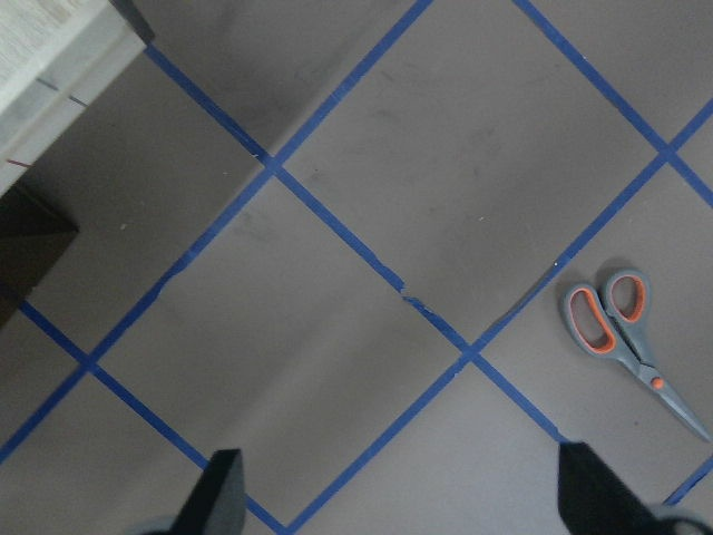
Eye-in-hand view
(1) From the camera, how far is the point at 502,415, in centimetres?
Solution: 46.5 centimetres
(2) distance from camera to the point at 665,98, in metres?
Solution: 0.432 metres
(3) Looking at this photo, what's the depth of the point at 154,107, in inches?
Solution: 17.0 inches
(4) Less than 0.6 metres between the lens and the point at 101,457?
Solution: yes
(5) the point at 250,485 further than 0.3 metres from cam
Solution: yes
